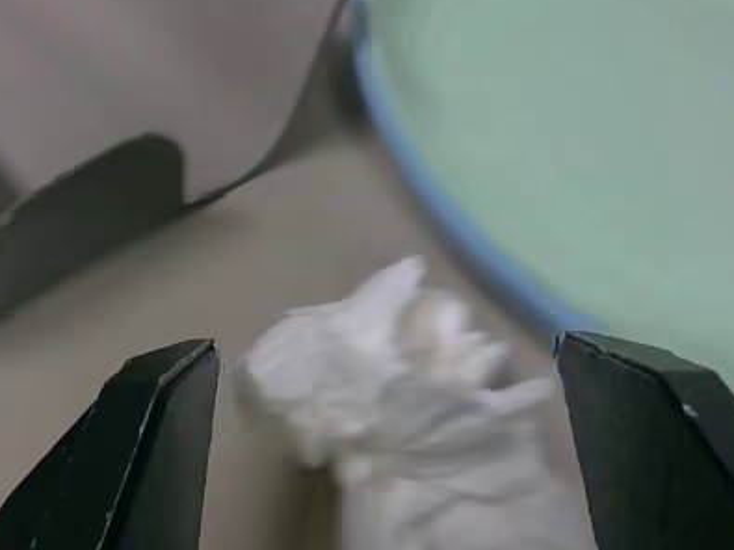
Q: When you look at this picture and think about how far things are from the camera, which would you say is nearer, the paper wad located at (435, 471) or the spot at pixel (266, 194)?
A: The paper wad located at (435, 471)
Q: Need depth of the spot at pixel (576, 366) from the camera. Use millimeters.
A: ~99mm
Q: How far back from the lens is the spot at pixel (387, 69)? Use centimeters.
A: ~15.1cm
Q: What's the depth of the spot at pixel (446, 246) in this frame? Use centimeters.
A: ~14.1cm
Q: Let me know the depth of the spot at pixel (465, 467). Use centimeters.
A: ~10.2cm
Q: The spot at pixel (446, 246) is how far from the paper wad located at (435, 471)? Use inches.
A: ~2.0in
